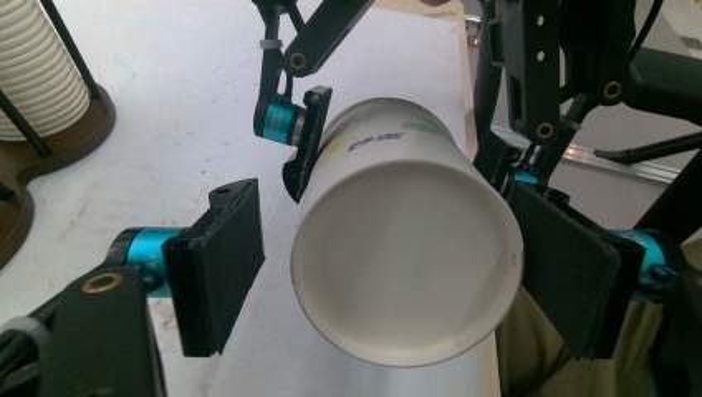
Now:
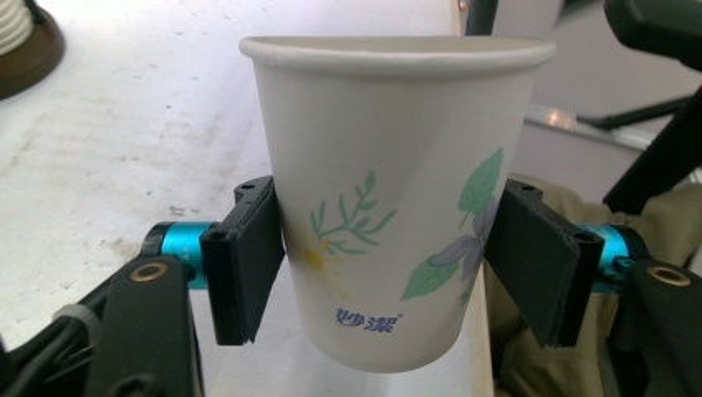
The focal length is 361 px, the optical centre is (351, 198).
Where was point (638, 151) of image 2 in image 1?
[662, 184]
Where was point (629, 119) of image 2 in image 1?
[651, 153]
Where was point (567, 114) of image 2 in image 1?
[584, 149]
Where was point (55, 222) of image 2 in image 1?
hidden
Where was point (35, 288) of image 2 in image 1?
hidden
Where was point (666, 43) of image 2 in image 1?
[669, 104]
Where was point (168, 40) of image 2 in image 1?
[203, 108]
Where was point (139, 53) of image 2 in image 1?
[178, 121]
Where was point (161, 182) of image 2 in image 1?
hidden
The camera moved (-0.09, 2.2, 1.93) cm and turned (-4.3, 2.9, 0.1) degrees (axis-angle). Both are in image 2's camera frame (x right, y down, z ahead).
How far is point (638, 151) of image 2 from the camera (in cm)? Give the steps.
Match in image 1: (662, 184)
Lens distortion: small
Without the rotation = (662, 184) rotated by (4.3, -2.9, -0.1) degrees = (633, 157)
Parallax in y = 157 − 151 = 6 px, too small to triangulate
Depth ≈ 114.7 cm
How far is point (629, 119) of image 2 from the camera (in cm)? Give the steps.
Match in image 1: (651, 153)
Lens distortion: small
Without the rotation = (651, 153) rotated by (4.3, -2.9, -0.1) degrees = (625, 127)
Parallax in y = 127 − 119 = 8 px, too small to triangulate
Depth ≈ 112.1 cm
